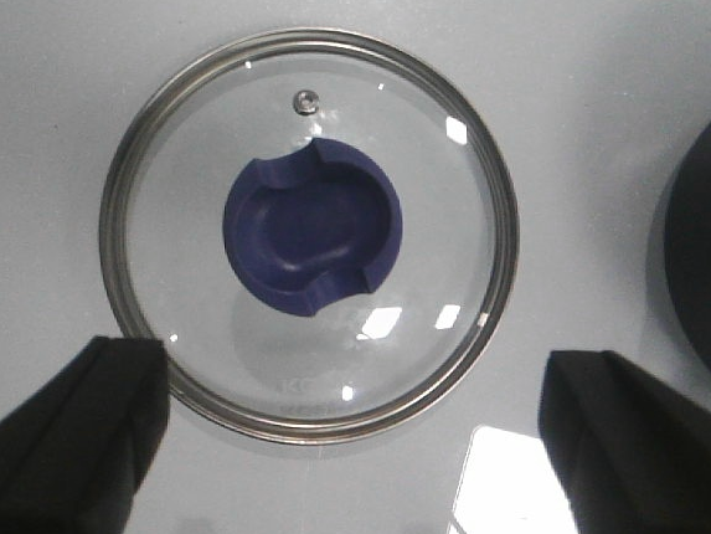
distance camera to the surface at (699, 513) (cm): 7.2
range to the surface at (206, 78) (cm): 25.9
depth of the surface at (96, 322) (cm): 25.6
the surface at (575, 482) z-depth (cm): 9.2
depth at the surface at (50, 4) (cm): 25.6
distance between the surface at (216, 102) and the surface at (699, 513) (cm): 23.5
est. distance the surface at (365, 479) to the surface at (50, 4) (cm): 24.2
